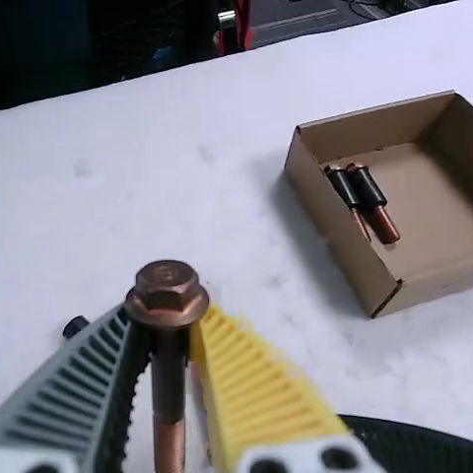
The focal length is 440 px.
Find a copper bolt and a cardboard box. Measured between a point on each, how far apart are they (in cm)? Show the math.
Copper bolt: at (168, 300), depth ≈ 11.2 cm
Cardboard box: at (435, 153), depth ≈ 40.3 cm
Offset across the image ≈ 24.3 cm
Depth offset = 40.3 - 11.2 = 29.1 cm
Distance = √(offset across the image² + depth offset²) = √(24.3² + 29.1²) = 37.9 cm
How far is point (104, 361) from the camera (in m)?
0.10
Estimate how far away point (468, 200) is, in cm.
37.3
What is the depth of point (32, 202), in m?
0.36
